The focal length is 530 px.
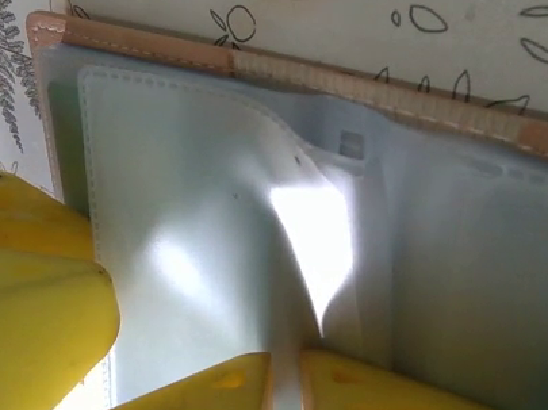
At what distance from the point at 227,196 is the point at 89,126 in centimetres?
3.7

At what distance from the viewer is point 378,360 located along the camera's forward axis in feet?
0.271

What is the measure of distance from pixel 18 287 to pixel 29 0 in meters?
0.073

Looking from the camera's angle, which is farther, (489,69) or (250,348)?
(250,348)

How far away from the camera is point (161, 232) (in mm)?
100

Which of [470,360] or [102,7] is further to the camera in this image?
[102,7]

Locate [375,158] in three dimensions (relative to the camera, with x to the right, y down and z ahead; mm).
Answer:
(14, -6, 71)

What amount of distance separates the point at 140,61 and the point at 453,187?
6.1 cm

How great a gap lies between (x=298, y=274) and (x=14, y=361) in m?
0.045

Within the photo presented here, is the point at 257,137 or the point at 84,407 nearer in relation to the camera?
the point at 257,137

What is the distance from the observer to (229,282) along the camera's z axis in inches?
3.66

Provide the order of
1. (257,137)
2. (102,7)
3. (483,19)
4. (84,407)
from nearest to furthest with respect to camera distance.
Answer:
(483,19), (257,137), (102,7), (84,407)

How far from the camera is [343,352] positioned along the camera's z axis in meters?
0.086

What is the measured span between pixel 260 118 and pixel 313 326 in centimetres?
3.5

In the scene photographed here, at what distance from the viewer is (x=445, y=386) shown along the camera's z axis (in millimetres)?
77

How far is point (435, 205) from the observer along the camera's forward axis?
6.7 cm

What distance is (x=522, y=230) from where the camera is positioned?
0.198ft

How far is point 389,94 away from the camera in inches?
2.69

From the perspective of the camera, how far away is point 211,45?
8.7 centimetres

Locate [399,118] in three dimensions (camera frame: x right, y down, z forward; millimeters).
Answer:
(16, -11, 68)

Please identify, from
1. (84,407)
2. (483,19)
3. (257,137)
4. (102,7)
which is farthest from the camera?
(84,407)

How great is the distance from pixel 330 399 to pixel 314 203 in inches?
1.08

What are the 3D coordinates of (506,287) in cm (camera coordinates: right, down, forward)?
(2.8, 1.0, 6.4)
